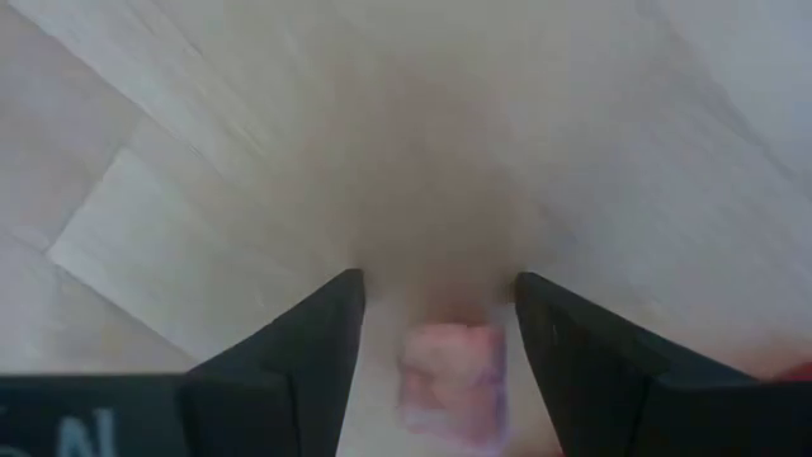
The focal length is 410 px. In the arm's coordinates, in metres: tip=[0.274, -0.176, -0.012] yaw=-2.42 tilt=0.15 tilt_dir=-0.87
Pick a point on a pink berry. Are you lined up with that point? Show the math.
Pink berry: pixel (453, 380)
Spot straight below the gripper: (445, 298)
Gap right in the image: about 0.002 m
Gap up in the image: about -0.016 m
Image right, in the arm's axes = (cos(yaw), sin(yaw)) = (cos(-2.42), sin(-2.42)) = (-0.751, -0.661)
Image up, in the arm's axes = (-sin(yaw), cos(yaw)) = (0.661, -0.751)
Move = gap right * image right + gap up * image up = 0.002 * (-0.751, -0.661) + (-0.016) * (0.661, -0.751) = (-0.012, 0.011) m
New position = tip + move = (0.274, -0.176) + (-0.012, 0.011) = (0.262, -0.165) m
Length of the move = sqrt((-0.012)^2 + 0.011^2) = 0.016 m
Lined up (within 0.02 m)? 0.016 < 0.02, so yes
